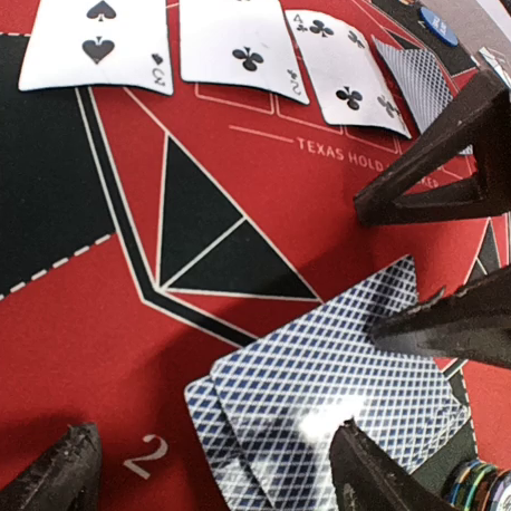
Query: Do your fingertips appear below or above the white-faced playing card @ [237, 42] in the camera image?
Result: In the camera image, the fingertips are below the white-faced playing card @ [237, 42].
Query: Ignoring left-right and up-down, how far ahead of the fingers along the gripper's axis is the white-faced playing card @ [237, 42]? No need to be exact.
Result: I'd say 12 cm.
